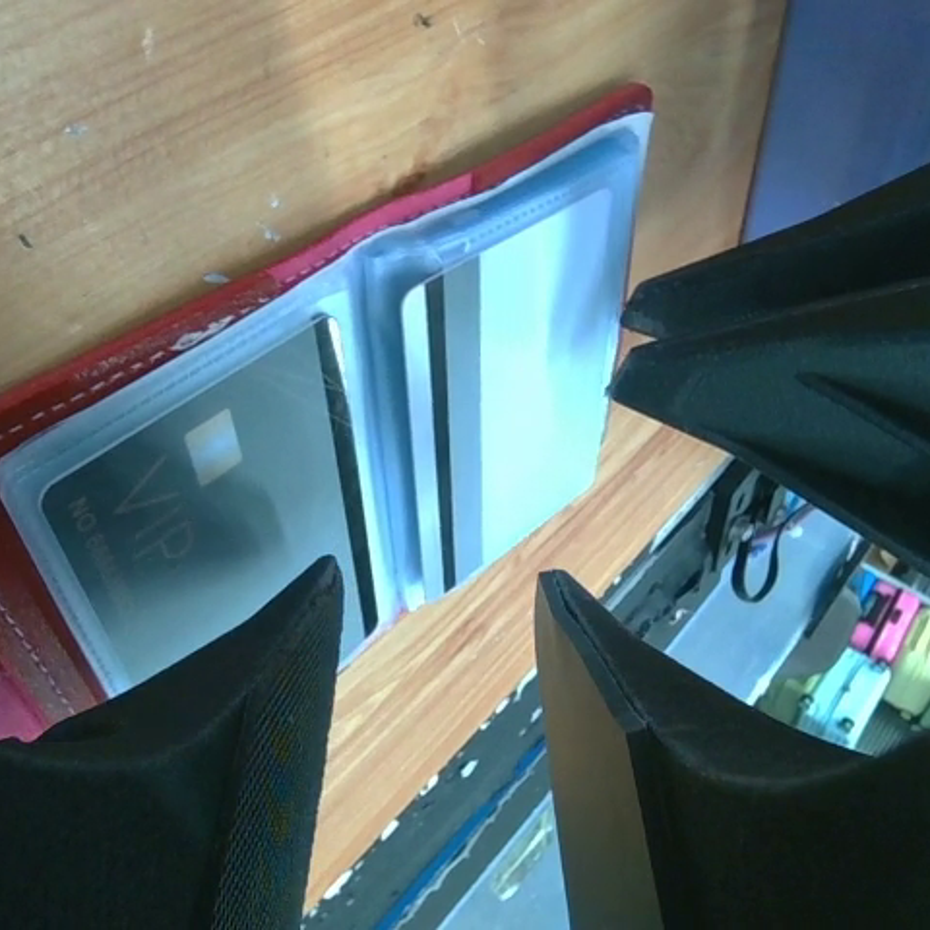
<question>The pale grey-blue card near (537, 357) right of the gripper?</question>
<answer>Yes</answer>
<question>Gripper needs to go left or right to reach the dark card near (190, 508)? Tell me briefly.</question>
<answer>It's left for the dark card near (190, 508).</answer>
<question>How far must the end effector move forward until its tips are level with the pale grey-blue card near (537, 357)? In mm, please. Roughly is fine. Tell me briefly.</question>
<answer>It's 53 mm.</answer>
